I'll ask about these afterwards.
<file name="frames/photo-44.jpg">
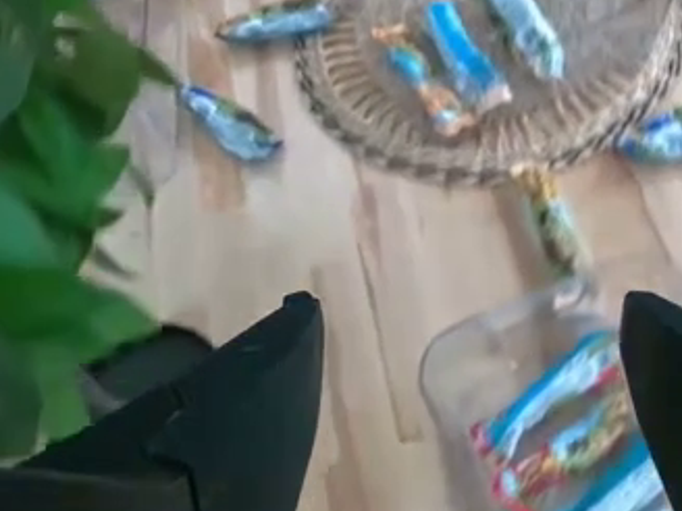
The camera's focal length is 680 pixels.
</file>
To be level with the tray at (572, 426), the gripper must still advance 27 centimetres.
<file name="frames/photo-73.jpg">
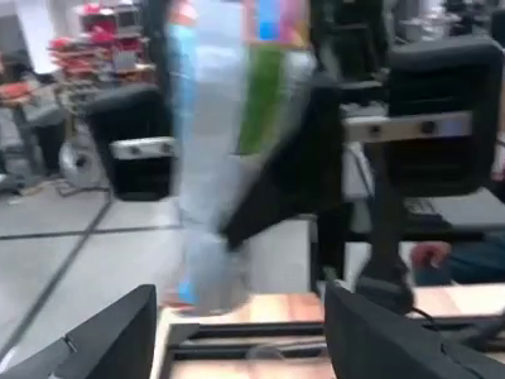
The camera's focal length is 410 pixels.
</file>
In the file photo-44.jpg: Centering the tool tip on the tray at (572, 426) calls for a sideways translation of 9 centimetres right.
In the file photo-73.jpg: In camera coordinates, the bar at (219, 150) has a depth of 11 centimetres.
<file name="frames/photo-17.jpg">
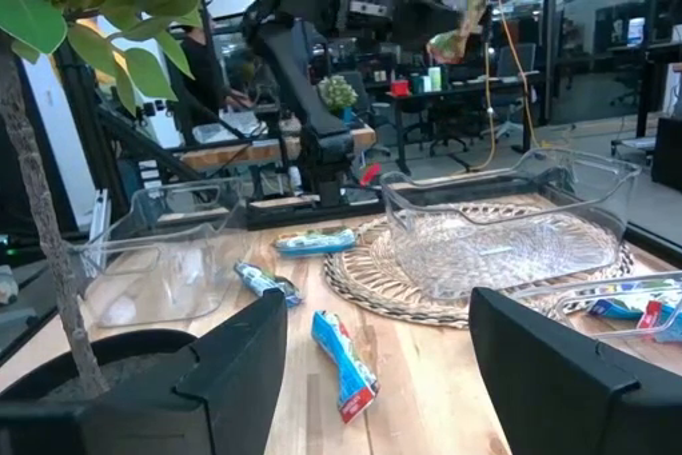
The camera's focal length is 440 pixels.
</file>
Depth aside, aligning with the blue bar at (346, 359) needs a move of 1 centimetre left and 16 centimetres down.
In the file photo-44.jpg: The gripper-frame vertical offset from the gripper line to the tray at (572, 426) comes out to 23 centimetres down.
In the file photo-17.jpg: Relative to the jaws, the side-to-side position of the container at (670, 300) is 28 centimetres right.
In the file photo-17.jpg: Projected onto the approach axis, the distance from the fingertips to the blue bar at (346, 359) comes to 19 centimetres.
